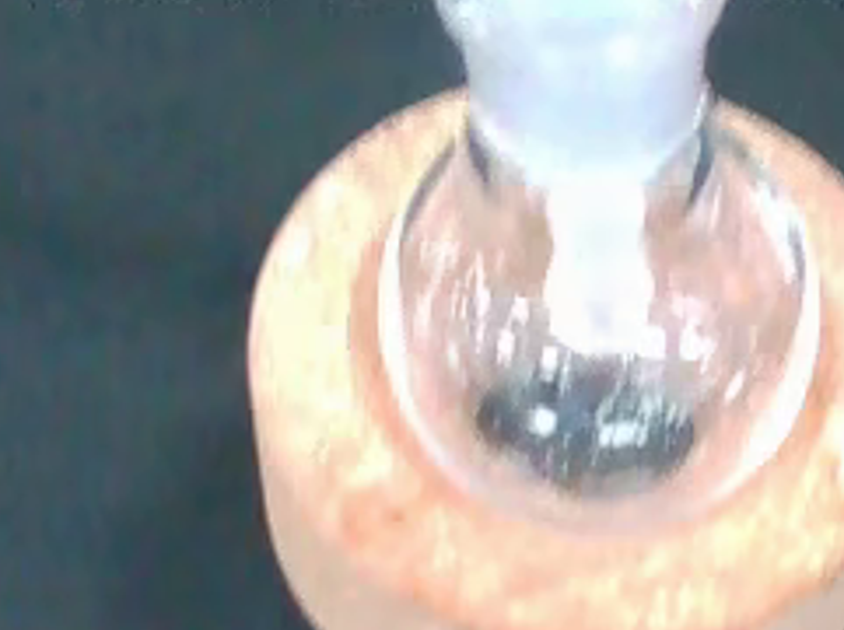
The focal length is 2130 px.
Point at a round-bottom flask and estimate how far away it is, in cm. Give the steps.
Location: (597, 309)
Edge pixels: (391, 238), (801, 227)
Apparent span = sqrt((801 - 391)^2 + (238 - 227)^2) = 410 px
True span ≈ 4.6 cm
Distance = focal length * true span / apparent span = 2130 * 4.6 / 410 = 23.9 cm
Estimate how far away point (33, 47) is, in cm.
29.2
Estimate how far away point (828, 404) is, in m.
0.243
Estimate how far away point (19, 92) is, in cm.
28.7
